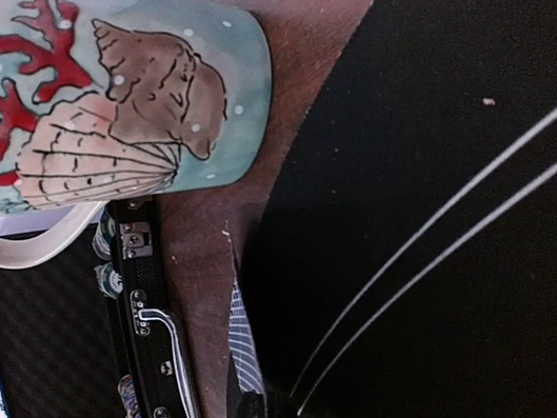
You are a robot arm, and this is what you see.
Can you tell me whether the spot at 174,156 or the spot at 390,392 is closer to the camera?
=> spot at 390,392
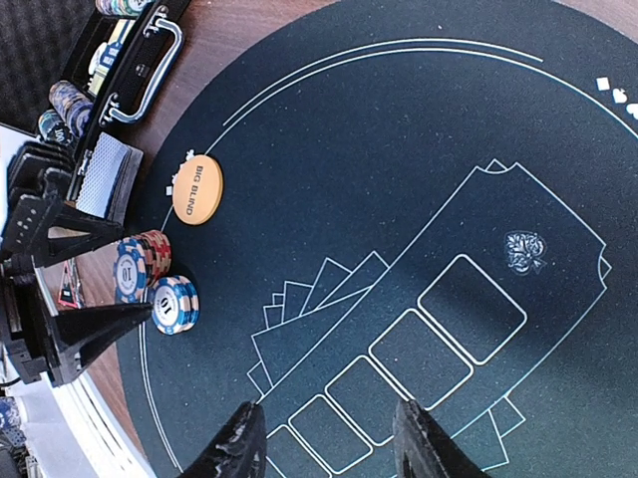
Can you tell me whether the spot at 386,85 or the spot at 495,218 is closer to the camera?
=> spot at 495,218
